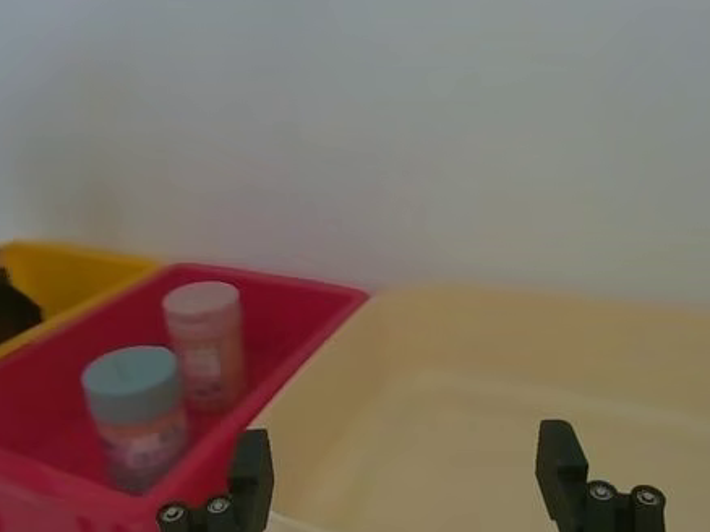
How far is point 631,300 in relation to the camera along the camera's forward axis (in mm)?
411

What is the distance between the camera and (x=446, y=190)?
1.432ft

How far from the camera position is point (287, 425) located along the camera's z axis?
334mm

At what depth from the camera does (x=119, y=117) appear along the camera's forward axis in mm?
526

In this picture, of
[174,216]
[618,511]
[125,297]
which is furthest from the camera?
[174,216]

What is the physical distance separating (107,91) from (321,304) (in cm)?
24.4

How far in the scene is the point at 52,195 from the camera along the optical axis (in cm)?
58.4

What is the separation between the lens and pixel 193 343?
422 millimetres

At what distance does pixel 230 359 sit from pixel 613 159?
0.913 feet

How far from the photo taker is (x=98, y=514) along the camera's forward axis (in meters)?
0.271

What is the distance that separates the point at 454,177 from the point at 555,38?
0.344 feet

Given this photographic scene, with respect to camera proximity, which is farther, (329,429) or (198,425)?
(198,425)

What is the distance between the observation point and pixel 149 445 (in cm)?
34.2

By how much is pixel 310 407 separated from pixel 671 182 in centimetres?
25.2

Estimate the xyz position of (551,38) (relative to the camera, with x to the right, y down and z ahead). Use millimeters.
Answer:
(117, -136, 382)

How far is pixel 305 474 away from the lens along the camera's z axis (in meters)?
0.355

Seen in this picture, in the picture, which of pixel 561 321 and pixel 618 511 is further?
pixel 561 321

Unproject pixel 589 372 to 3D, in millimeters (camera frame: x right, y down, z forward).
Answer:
(156, 71, 414)

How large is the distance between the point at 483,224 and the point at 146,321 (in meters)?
0.264

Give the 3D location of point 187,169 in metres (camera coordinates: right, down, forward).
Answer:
(-0.134, -0.076, 0.519)

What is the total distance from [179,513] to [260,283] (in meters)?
0.356

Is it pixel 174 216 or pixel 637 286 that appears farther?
pixel 174 216

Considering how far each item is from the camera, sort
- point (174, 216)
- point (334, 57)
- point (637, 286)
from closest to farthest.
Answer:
point (637, 286)
point (334, 57)
point (174, 216)
